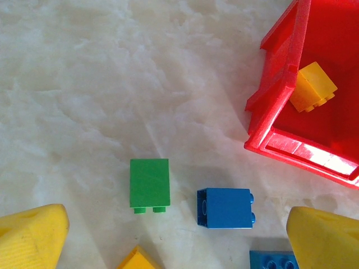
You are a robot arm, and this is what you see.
With the gripper opened to 7 centimetres, will the green brick @ (149, 181) fit between the fingers? Answer yes or no.
Answer: Yes
Distance, the loose blue brick @ (225, 208) to the tabletop @ (84, 84) (cm)? No need to be exact.
Answer: Around 18 centimetres
Could you figure out which of the green brick @ (149, 181) and the tabletop @ (84, 84) is farther away?
Answer: The tabletop
